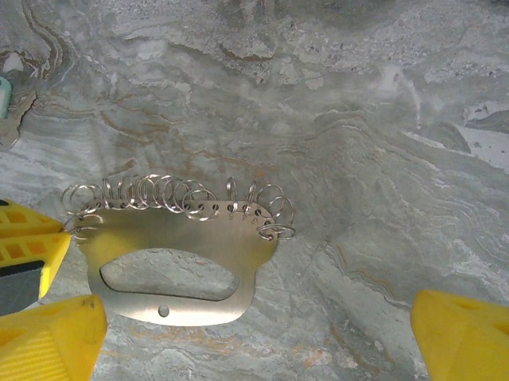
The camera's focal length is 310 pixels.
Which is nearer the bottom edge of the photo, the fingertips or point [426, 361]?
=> Point [426, 361]
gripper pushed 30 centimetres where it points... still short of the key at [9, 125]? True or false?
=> False
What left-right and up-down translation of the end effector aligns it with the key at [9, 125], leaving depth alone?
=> Left: 20.4 centimetres, up: 1.3 centimetres
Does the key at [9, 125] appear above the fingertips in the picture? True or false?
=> True
